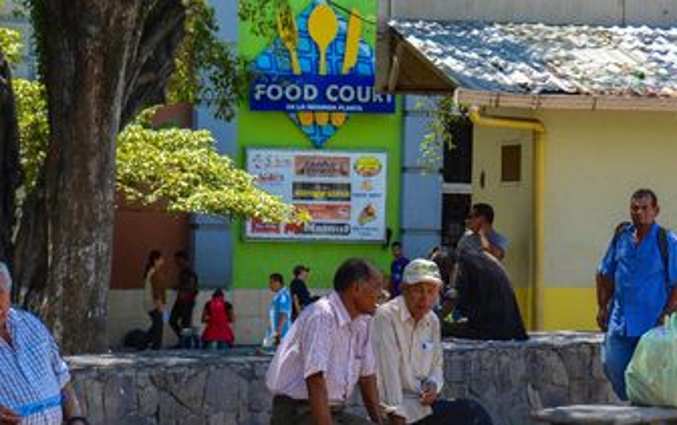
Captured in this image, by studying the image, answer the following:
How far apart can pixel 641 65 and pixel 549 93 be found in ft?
6.07

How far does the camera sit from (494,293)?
51.7 ft

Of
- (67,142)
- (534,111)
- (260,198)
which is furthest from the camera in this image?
(260,198)

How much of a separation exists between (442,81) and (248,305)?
10689mm

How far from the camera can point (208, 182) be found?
27.3 m

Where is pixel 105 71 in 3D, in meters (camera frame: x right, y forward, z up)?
(-1.64, 15.40, 0.99)

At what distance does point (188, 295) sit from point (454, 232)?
4.70m

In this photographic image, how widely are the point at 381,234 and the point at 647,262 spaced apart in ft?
59.4

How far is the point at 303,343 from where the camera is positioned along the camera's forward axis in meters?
10.4

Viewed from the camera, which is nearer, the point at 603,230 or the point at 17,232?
the point at 17,232

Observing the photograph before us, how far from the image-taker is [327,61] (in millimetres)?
31742

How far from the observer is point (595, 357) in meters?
16.0

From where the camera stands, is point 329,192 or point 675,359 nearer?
point 675,359

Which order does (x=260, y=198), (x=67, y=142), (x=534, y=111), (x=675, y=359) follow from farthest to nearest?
(x=260, y=198) > (x=534, y=111) > (x=67, y=142) > (x=675, y=359)

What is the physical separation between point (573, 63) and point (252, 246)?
38.4 feet

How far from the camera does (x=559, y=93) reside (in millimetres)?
19388

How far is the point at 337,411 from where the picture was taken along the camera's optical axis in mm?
10640

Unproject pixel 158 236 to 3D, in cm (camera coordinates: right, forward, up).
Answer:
(-258, 3119, -35)

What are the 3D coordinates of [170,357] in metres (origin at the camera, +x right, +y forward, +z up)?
(-1.04, 13.40, -0.89)

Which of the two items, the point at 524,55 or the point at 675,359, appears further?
the point at 524,55

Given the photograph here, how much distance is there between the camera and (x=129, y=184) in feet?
90.6

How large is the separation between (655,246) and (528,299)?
662 centimetres

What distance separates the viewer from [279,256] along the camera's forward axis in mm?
31738
